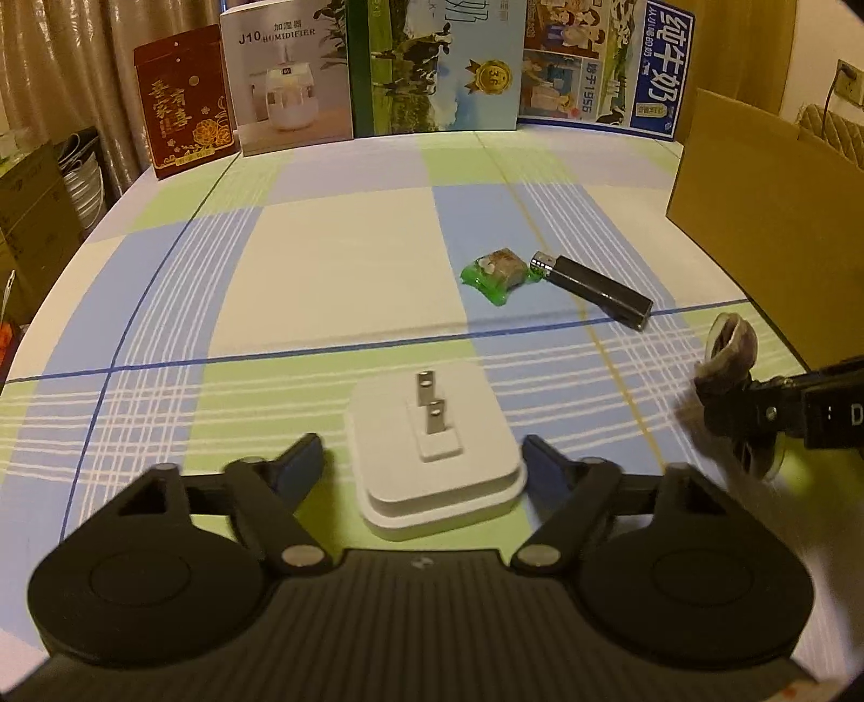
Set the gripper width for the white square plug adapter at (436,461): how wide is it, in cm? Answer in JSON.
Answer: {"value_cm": 5.7}
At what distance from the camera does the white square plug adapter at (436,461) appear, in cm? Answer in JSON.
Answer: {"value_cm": 13.2}
